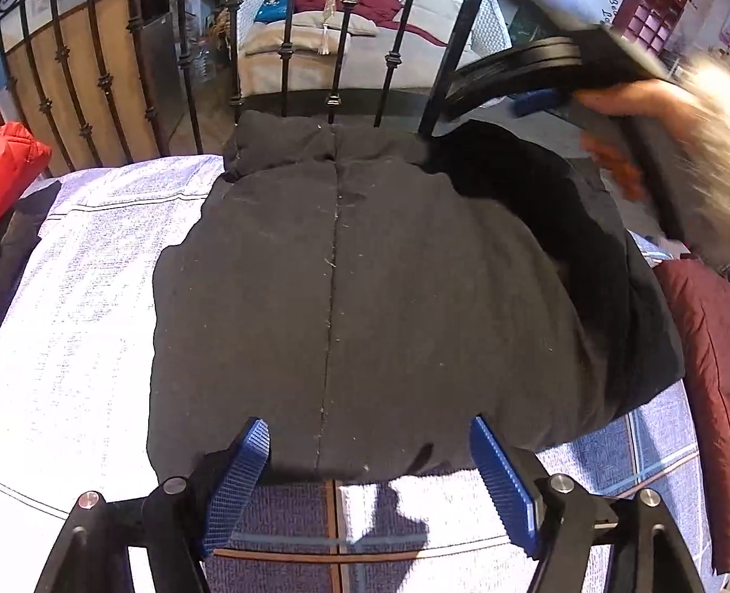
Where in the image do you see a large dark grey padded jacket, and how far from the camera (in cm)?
[360,301], 18.7 cm

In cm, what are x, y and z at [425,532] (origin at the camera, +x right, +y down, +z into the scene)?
(4.1, 16.0, 18.4)

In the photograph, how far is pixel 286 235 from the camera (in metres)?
0.21

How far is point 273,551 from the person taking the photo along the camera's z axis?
165mm

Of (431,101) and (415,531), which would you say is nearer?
(415,531)

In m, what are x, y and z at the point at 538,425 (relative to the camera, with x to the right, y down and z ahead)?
(0.110, 0.079, 0.178)

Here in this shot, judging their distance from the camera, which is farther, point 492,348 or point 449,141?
point 449,141

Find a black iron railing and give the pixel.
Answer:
(338,74)

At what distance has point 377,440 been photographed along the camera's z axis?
16.3 centimetres

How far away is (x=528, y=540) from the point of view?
2.17 inches

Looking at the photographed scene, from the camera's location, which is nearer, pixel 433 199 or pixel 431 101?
pixel 433 199

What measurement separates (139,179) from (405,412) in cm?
38.4

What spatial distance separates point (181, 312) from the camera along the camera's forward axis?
18.3cm

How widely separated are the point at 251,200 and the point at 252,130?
2.56 inches

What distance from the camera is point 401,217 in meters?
0.22

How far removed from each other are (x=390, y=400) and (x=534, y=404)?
95mm

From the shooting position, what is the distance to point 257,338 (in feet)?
0.57

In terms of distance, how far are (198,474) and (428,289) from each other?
6.26 inches

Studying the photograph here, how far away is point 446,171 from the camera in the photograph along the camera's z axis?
249mm
